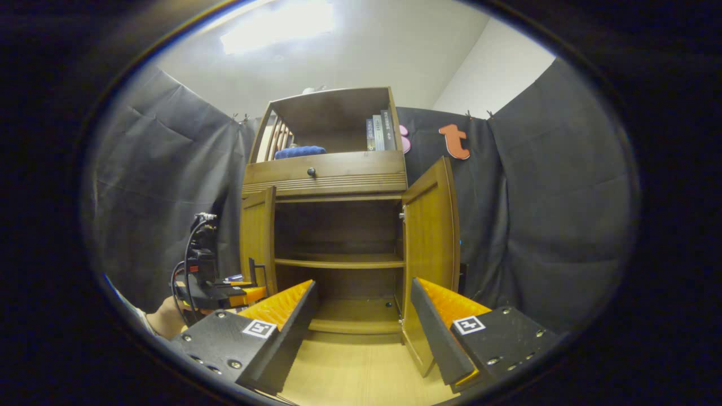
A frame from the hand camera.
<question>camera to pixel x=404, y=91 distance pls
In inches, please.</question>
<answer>About 88.2 in.</answer>
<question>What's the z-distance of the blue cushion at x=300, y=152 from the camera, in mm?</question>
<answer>It's 604 mm away.</answer>
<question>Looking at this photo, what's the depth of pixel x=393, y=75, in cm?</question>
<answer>It's 190.4 cm away.</answer>
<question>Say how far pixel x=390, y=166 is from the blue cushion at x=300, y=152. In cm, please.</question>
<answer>My estimate is 32.7 cm.</answer>
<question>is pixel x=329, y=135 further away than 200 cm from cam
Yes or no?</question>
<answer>No.</answer>
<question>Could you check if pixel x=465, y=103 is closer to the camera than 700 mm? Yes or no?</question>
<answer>No.</answer>
